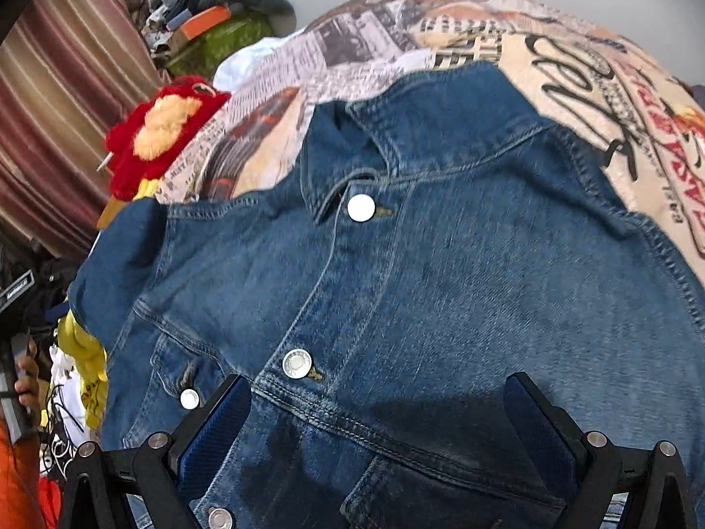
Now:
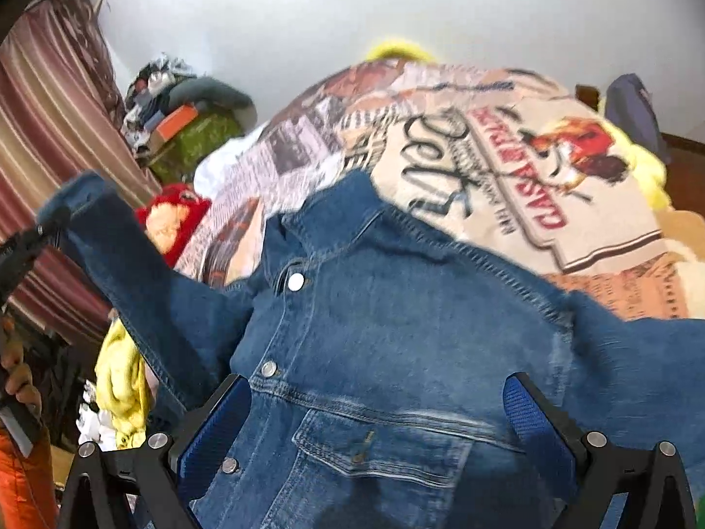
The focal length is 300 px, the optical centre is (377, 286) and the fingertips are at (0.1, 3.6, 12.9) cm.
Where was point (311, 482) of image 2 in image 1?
out of view
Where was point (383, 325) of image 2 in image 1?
[527, 321]
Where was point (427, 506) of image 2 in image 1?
out of view
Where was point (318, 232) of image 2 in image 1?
[414, 131]
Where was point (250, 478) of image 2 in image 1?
out of view
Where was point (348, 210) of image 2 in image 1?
[475, 110]
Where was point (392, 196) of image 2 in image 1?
[542, 112]
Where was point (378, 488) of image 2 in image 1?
out of view
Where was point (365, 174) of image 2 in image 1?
[496, 71]
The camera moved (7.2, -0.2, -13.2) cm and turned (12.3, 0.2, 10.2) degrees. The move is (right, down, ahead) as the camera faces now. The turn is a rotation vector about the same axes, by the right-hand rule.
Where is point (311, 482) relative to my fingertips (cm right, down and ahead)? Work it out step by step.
In image 1: out of view, so can't triangulate
Depth ~ 18.2 cm
Right of the camera ~ -4.8 cm
Down from the camera ~ 14.4 cm
Offset = (right, down, depth) - fingertips = (-4.8, 14.4, 18.2) - (0.1, 3.6, 12.9) = (-4.9, 10.8, 5.3) cm
Between the fingers? no
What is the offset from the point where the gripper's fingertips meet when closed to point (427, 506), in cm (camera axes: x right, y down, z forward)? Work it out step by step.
In image 1: out of view, so can't triangulate
Depth ~ 14.6 cm
Right of the camera ~ 3.1 cm
Down from the camera ~ 13.5 cm
Offset = (right, down, depth) - fingertips = (3.1, 13.5, 14.6) - (0.1, 3.6, 12.9) = (3.0, 9.9, 1.7) cm
Between the fingers? no
